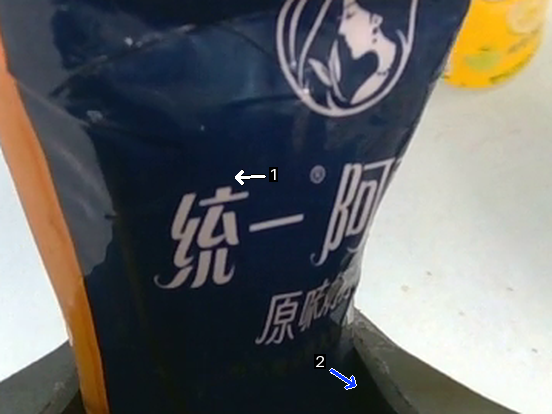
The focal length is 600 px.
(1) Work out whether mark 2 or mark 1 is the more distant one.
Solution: mark 2
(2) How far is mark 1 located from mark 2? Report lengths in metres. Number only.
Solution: 0.052
